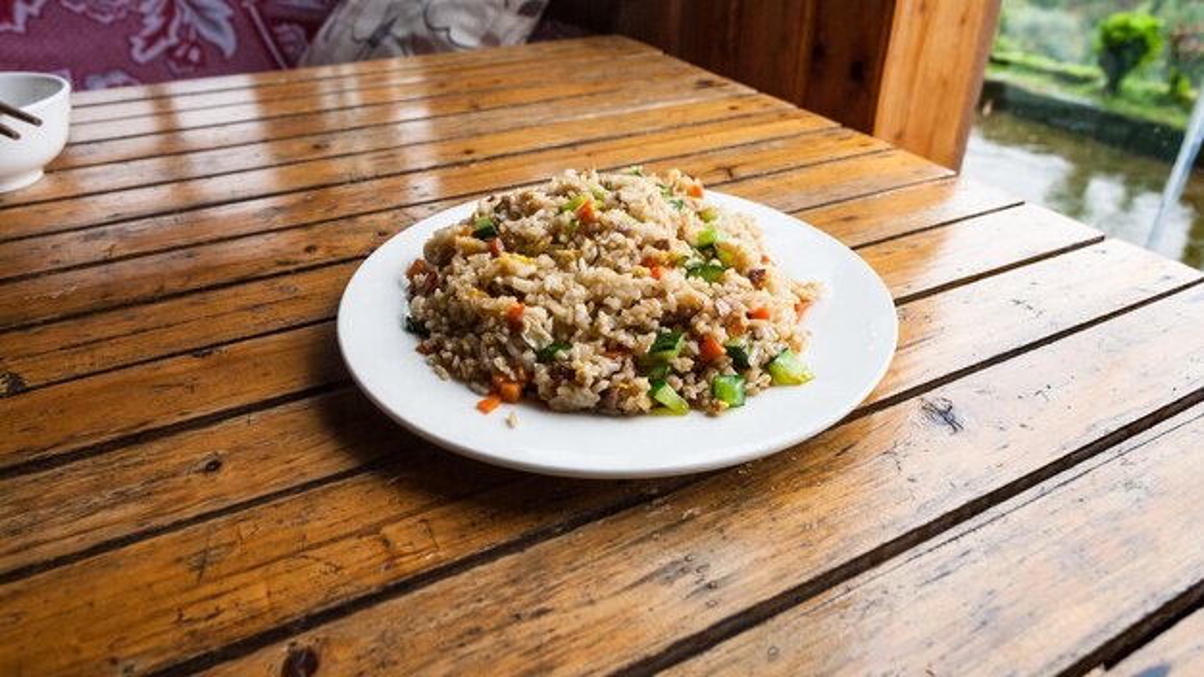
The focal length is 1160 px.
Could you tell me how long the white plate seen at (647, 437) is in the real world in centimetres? 24.2cm
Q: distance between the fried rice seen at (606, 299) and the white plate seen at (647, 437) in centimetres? 8.2cm
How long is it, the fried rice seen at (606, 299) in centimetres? 19.1cm
